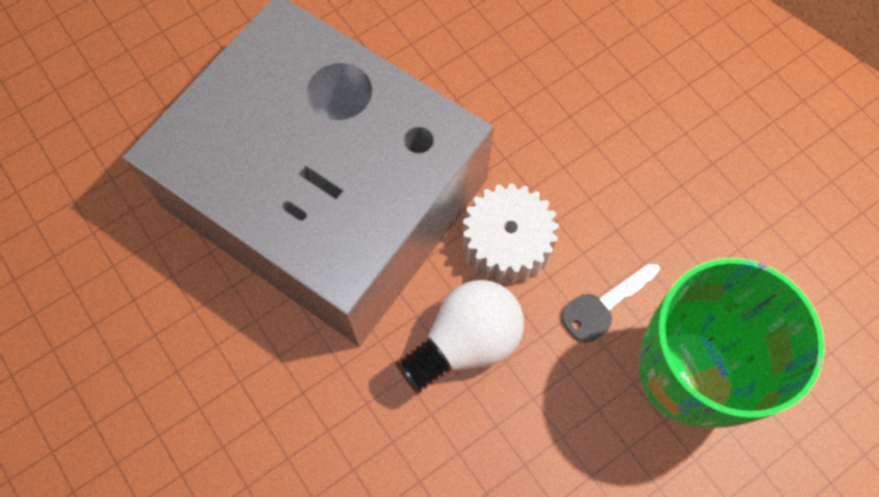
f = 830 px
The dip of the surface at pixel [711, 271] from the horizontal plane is 89 deg.
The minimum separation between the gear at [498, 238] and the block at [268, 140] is 0.2in.
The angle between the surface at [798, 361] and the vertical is 2 deg.
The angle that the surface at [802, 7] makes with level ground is 90 deg.
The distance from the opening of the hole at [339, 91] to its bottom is 1.3in.
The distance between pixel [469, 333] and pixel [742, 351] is 4.5in.
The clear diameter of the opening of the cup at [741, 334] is 2.1in.
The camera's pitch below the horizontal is 69 deg.
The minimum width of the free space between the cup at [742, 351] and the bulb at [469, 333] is 1.9in.
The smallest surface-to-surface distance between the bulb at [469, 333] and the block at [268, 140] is 0.8in.
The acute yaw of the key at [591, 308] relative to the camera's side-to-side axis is 35 deg.
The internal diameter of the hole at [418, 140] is 0.5in.
